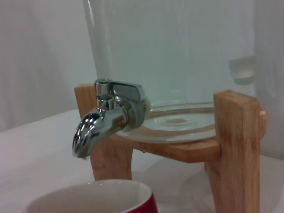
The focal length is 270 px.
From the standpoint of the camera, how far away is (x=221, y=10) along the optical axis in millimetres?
276

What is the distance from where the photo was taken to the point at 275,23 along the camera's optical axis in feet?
1.09

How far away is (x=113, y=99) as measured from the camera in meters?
0.21

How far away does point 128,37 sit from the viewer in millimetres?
227

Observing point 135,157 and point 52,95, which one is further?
point 52,95

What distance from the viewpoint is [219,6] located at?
0.27 metres

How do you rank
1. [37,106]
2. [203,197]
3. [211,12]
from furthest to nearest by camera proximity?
[37,106]
[203,197]
[211,12]

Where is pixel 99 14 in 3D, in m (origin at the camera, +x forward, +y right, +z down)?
(0.227, -0.038, -0.078)

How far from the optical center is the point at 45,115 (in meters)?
0.81

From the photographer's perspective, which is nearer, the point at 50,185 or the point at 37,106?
the point at 50,185

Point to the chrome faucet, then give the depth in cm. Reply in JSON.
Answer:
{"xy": [104, 117], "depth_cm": 20.8}

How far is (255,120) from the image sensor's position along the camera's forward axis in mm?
183

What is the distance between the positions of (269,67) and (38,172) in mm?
369

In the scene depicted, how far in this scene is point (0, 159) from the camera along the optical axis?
48.4 centimetres

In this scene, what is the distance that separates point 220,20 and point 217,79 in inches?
2.41

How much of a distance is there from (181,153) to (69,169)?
0.26 meters

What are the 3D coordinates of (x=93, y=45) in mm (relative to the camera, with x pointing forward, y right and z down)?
(241, -46, -55)

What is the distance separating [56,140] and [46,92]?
0.28m
